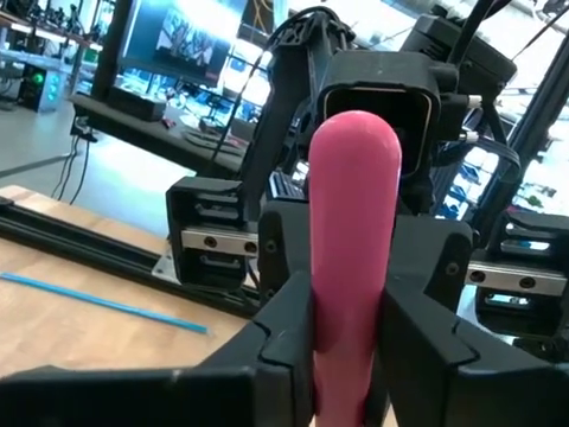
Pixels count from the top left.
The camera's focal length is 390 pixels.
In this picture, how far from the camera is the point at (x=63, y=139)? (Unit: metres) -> 4.175 m
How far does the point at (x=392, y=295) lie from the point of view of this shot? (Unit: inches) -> 3.4 in
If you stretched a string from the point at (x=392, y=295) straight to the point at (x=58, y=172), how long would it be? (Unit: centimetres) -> 371.6 cm
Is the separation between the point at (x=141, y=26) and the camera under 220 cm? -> yes
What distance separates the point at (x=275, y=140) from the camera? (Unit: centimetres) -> 53.3 cm
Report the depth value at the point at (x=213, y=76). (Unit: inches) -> 55.9 in
